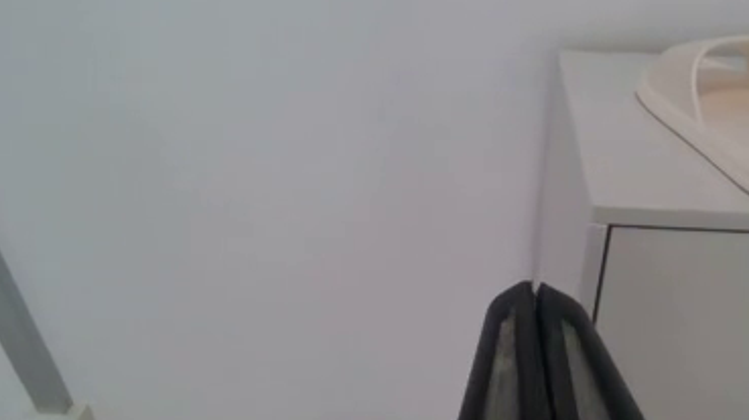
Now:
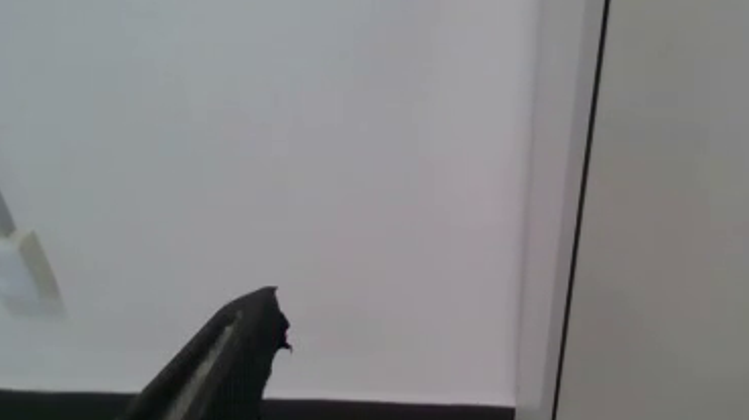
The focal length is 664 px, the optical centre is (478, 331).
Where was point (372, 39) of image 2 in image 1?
[390, 285]
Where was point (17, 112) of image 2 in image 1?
[79, 327]
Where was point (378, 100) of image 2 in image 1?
[394, 326]
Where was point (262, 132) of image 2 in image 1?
[293, 346]
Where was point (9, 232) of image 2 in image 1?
[67, 408]
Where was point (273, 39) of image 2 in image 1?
[304, 282]
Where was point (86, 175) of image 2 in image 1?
[136, 371]
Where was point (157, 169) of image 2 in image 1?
[199, 369]
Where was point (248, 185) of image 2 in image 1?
[279, 382]
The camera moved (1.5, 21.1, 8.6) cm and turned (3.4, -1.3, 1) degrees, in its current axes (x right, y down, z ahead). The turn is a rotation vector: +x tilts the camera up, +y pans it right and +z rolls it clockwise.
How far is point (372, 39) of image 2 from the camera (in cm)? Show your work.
In image 1: (390, 285)
Lens distortion: small
Without the rotation = (390, 285) rotated by (-3.4, 1.3, -1) degrees = (405, 326)
Parallax in y = 326 − 39 = 287 px
Pixels from centre = 326 − 331 = -5 px
Depth = (focal length × move down − pixels from centre × move ahead) ÷ parallax = (664 × 21.1 − (-5) × 8.6) ÷ 287 = (14010.4 − (-43)) ÷ 287 = 14053.4 ÷ 287 = 49.0 cm
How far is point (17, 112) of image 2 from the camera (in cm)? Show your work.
In image 1: (79, 327)
Lens distortion: small
Without the rotation = (79, 327) rotated by (-3.4, 1.3, -1) degrees = (99, 373)
Parallax in y = 373 − 112 = 261 px
Pixels from centre = 373 − 331 = 42 px
Depth = (focal length × move down − pixels from centre × move ahead) ÷ parallax = (664 × 21.1 − 42 × 8.6) ÷ 261 = (14010.4 − 361.2) ÷ 261 = 13649.2 ÷ 261 = 52.3 cm
